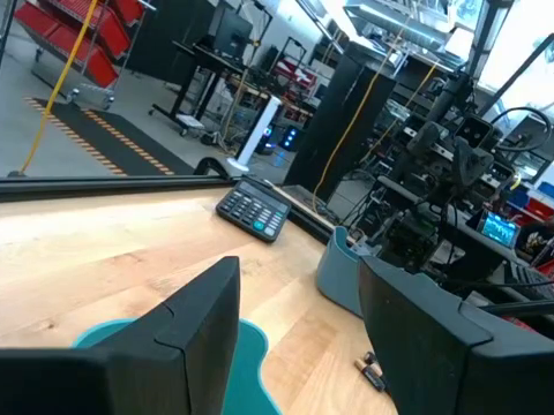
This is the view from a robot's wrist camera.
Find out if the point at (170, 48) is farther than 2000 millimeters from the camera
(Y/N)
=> Y
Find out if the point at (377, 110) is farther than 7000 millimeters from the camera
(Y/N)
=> N
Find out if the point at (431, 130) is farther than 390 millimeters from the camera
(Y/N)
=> Y
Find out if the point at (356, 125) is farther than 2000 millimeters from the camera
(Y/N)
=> Y
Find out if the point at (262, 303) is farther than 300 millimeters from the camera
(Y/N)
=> Y
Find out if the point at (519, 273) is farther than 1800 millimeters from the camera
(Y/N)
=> N
